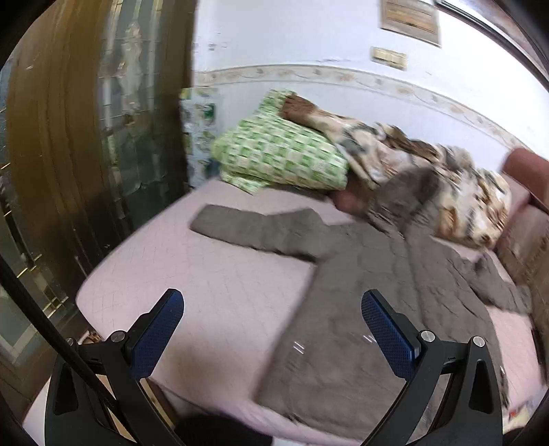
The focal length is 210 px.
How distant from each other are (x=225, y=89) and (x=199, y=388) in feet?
4.259

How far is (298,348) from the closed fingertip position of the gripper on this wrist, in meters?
0.233

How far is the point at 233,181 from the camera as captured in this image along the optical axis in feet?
2.785

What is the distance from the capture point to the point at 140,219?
3.103ft

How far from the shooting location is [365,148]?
2.330 feet

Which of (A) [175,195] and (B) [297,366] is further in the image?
(A) [175,195]

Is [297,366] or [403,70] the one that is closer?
[297,366]

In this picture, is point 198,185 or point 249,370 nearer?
point 249,370

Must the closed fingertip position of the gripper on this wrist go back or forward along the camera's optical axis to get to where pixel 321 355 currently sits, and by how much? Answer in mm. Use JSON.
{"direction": "forward", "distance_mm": 156}

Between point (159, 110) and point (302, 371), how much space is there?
117.9 cm

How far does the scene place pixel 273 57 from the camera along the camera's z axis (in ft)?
2.704

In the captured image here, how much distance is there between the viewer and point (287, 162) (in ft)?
2.366

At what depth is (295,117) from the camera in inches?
30.14

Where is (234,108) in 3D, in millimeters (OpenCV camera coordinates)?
(-219, -683, 1043)

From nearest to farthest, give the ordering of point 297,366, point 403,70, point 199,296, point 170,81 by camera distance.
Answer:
point 297,366 < point 199,296 < point 403,70 < point 170,81

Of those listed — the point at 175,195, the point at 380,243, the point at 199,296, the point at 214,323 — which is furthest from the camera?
the point at 175,195

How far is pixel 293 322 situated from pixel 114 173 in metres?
0.948

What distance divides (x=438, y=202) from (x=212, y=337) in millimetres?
773

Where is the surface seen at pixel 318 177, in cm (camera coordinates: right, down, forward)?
(15.5, -17.7, 70.3)

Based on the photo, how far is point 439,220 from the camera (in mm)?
635

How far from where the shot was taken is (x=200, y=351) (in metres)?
0.314

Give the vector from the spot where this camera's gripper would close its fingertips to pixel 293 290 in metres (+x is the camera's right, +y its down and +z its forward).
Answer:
(0.045, 0.099, 0.320)

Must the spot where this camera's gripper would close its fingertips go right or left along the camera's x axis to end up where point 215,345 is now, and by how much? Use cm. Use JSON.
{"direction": "left", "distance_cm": 10.4}

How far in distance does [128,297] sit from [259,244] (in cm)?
35.9

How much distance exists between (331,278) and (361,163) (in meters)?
0.450

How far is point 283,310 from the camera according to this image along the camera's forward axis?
0.403 metres

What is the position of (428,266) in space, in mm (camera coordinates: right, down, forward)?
(449, 109, 487)
